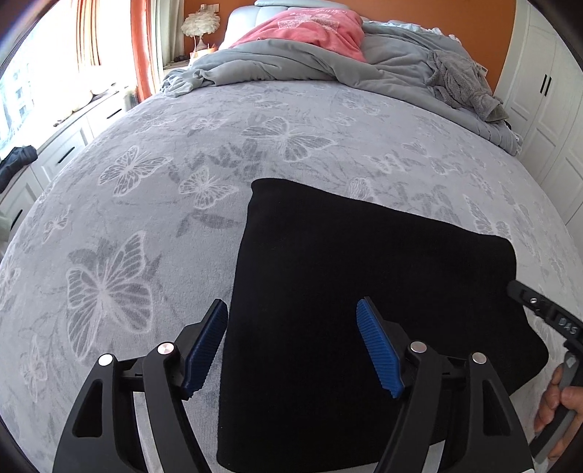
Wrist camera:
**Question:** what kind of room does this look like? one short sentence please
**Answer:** it looks like a bedroom.

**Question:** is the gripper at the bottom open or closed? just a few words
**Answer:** it's open

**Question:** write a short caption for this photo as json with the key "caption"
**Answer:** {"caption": "a black piece of fabric laid out in front of a gripper"}

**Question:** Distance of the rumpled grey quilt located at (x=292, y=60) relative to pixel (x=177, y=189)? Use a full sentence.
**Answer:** The actual distance between pixel (x=177, y=189) and the rumpled grey quilt located at (x=292, y=60) is close to 65.4 centimetres.

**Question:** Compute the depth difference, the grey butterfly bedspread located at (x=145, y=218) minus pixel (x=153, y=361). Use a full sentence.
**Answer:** Along the optical axis, the grey butterfly bedspread located at (x=145, y=218) lies beyond pixel (x=153, y=361) by 15.5 centimetres.

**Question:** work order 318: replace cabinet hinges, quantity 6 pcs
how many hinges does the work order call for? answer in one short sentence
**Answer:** the work order calls for 6 pcs.

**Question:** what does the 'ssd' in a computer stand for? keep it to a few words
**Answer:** solid state drive

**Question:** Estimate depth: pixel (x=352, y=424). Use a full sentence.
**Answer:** From the viewpoint of this photo, pixel (x=352, y=424) is 9.5 centimetres away.

